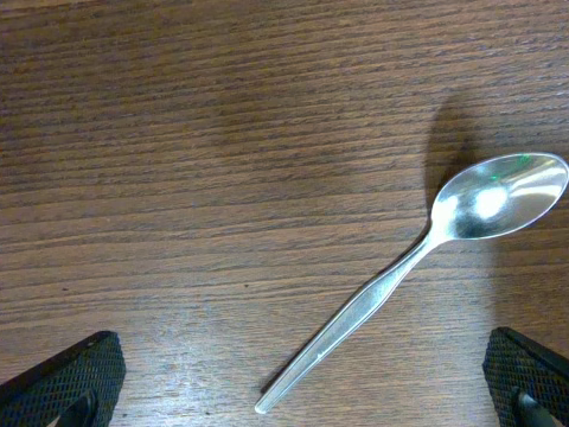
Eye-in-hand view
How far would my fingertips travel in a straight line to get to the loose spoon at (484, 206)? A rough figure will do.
Looks like 7 cm.

